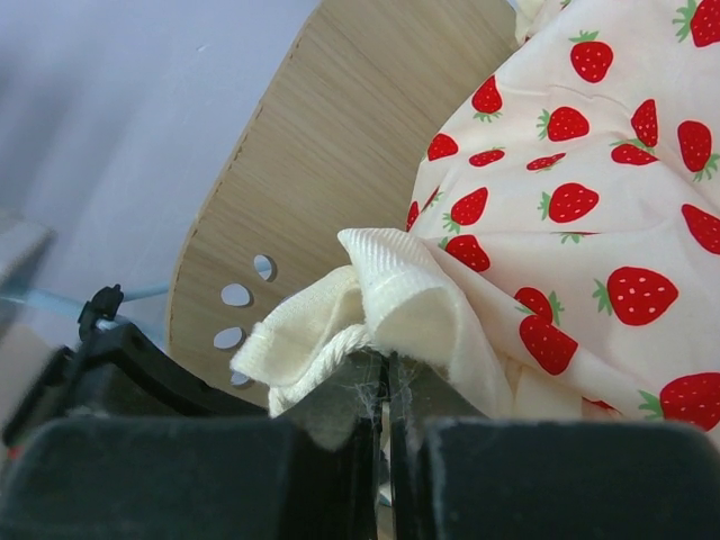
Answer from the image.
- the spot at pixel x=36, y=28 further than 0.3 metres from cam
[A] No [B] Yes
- [B]
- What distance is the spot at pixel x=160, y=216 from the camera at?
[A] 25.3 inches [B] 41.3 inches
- [A]
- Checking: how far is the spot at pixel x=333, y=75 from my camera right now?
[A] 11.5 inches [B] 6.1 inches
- [A]
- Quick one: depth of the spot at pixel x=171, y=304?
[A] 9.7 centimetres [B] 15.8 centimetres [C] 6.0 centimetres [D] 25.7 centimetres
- [D]
